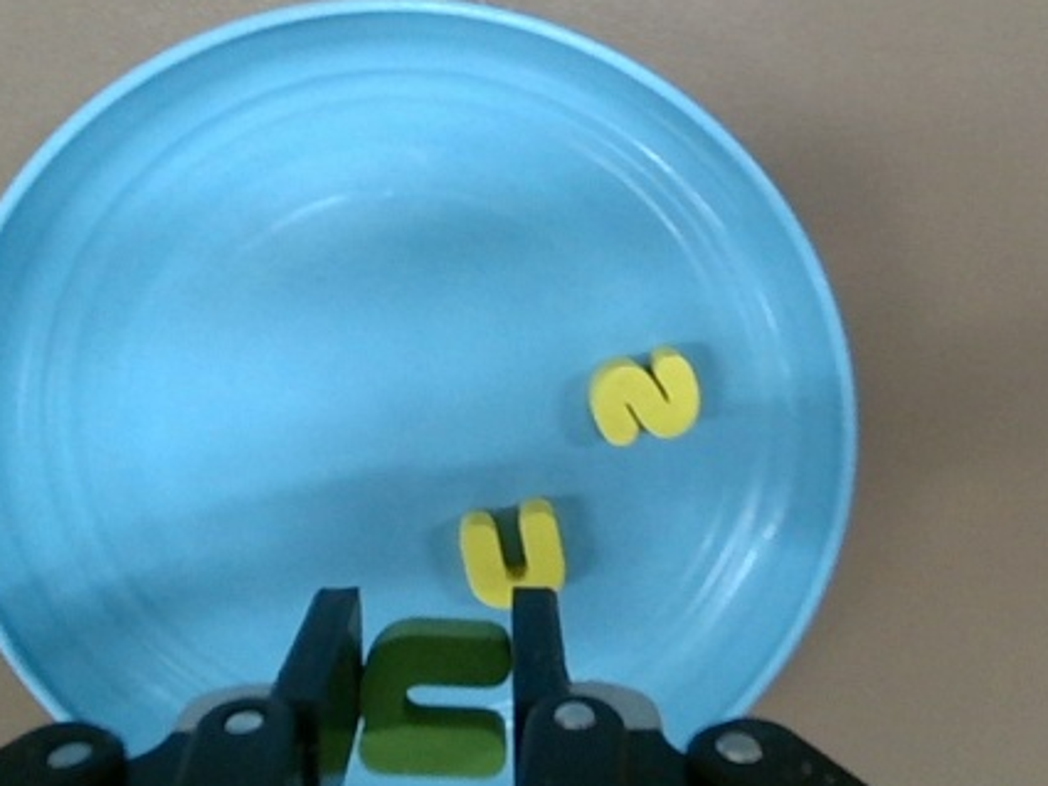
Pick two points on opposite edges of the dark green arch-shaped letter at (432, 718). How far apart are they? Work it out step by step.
True size ≈ 2.3 cm
Edges: (430, 777), (438, 619)
Apparent size = √((438 - 430)² + (777 - 619)²) = 158 px
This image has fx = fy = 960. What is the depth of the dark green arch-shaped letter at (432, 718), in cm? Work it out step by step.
Distance = focal length × true size / apparent size = 960 × 2.3 / 158 = 14.0 cm
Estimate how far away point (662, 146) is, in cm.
20.2
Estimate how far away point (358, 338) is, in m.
0.218
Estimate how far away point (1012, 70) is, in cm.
21.7
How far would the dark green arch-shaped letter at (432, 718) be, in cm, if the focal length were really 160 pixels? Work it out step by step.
Distance = focal length × true size / apparent size = 160 × 2.3 / 158 = 2.3 cm
